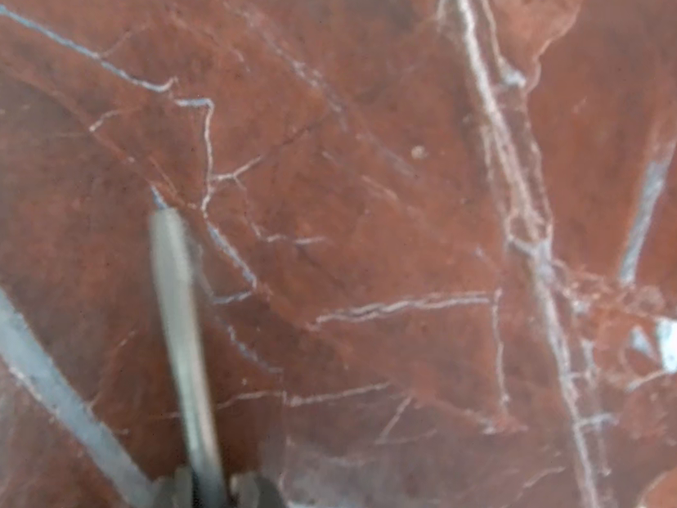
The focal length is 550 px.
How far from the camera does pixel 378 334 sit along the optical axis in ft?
0.353

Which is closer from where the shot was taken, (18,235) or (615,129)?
(18,235)

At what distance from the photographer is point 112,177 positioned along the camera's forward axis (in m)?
0.087

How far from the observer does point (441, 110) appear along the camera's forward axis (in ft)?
0.347

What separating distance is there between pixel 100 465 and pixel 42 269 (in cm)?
3.4

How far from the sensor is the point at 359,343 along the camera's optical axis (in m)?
0.107

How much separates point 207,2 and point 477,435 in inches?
3.57

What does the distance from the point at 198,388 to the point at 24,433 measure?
0.030 metres

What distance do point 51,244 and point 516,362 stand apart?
0.292ft

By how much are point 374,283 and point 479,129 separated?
33mm

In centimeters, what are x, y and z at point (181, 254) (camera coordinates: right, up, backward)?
(-2.7, 0.0, -9.3)

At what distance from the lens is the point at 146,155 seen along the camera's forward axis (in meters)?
0.089

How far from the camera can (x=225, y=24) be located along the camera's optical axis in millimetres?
90

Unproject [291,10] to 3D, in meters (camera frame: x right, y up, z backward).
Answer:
(-0.008, 0.040, -0.094)

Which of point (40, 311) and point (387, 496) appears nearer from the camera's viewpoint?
point (40, 311)

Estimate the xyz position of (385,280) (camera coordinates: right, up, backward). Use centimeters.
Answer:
(0.8, -0.4, -10.7)

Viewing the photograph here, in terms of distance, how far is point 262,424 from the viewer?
0.337 feet

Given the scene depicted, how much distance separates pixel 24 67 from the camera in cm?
8.0

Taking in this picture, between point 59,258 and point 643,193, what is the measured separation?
111 mm

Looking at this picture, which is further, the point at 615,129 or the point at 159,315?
the point at 615,129

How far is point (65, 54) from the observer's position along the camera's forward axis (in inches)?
3.22
